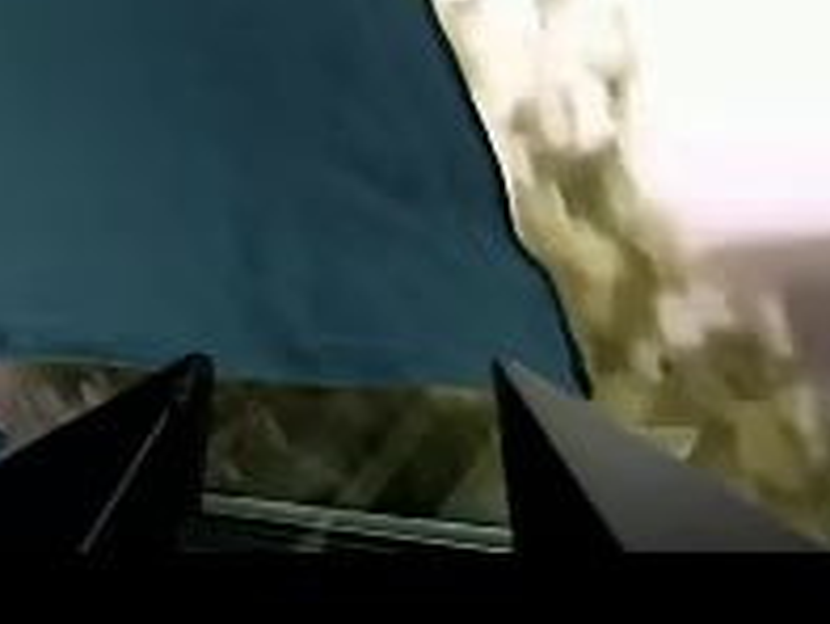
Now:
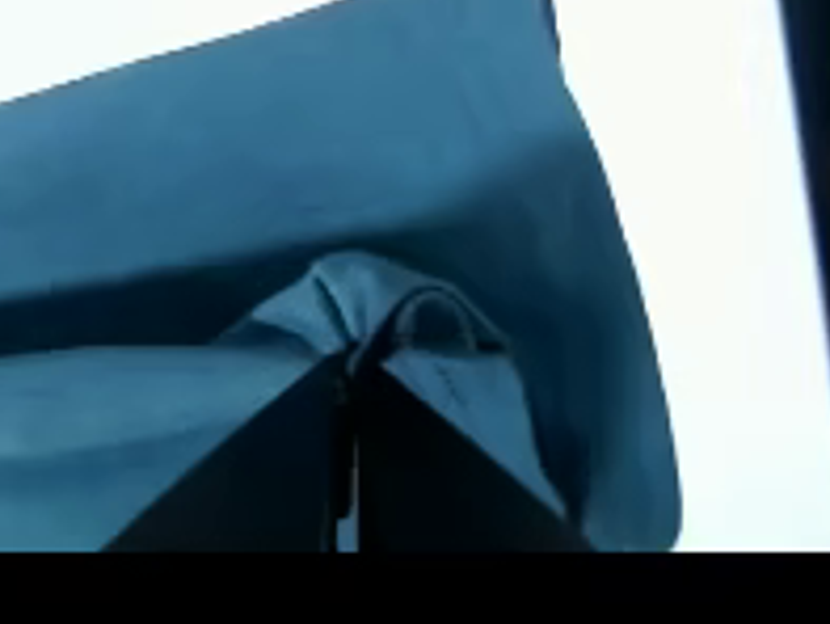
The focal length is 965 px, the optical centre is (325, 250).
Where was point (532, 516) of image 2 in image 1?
on the gripper
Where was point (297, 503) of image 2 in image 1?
on the gripper
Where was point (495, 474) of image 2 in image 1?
on the gripper
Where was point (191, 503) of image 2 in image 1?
on the gripper
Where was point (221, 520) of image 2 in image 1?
on the gripper
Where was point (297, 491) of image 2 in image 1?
on the gripper
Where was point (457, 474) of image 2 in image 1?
on the gripper
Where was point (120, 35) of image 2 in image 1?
out of view
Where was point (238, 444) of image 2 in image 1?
on the gripper
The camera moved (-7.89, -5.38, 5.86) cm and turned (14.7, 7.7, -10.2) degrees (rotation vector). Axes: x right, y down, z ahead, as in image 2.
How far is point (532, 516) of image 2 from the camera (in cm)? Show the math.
Same point in image 1: it moves with the camera, so can't triangulate
Estimated depth ≈ 10.6 cm
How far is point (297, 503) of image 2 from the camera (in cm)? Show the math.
Same point in image 1: it moves with the camera, so can't triangulate
Estimated depth ≈ 11.0 cm
